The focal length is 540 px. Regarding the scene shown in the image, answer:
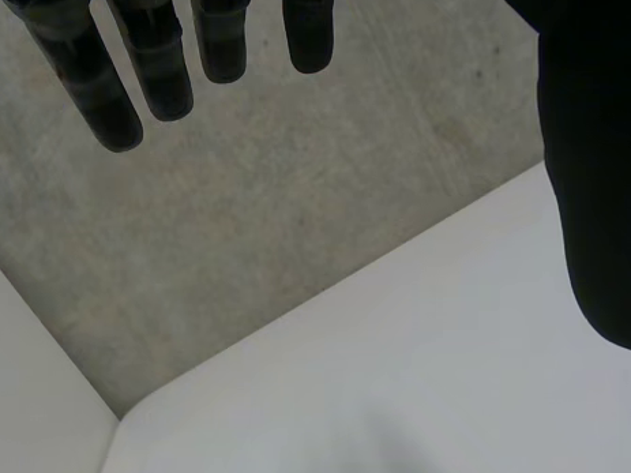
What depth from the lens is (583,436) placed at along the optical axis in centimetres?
29.4

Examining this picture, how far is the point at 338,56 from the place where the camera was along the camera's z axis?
70.0cm

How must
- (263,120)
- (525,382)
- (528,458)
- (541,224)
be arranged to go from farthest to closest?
(263,120) > (541,224) > (525,382) > (528,458)

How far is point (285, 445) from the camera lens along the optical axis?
1.468 ft

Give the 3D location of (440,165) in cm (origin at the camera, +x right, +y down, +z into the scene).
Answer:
(17.5, -9.8, 74.7)

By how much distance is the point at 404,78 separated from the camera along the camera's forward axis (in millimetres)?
718

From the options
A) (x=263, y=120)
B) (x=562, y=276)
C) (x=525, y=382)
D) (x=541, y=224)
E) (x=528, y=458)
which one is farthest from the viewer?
(x=263, y=120)

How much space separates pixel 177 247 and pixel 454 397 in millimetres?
446

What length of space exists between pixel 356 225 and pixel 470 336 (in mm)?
323

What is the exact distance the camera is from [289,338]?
65.5 centimetres

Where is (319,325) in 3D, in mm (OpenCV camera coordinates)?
(5, 107, 642)

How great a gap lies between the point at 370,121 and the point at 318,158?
0.279ft

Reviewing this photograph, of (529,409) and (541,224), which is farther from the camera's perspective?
(541,224)

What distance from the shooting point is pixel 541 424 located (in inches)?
12.55

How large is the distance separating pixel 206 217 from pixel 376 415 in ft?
1.28

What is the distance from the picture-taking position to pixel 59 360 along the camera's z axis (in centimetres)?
67.6

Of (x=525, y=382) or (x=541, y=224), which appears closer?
(x=525, y=382)

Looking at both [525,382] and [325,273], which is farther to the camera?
[325,273]

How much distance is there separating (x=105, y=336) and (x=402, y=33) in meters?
0.56

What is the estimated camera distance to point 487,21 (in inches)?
28.39

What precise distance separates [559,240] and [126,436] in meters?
0.55

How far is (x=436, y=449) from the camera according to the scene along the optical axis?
0.35 metres

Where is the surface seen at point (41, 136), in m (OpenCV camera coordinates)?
(-0.334, -0.121, 0.663)
